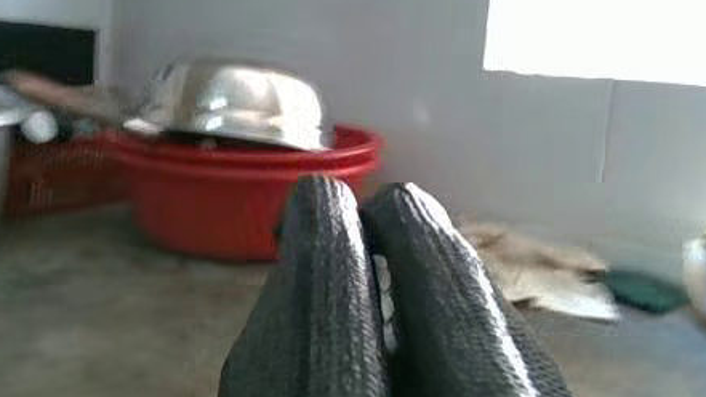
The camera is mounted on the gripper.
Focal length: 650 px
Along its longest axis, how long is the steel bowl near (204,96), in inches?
6.9 in
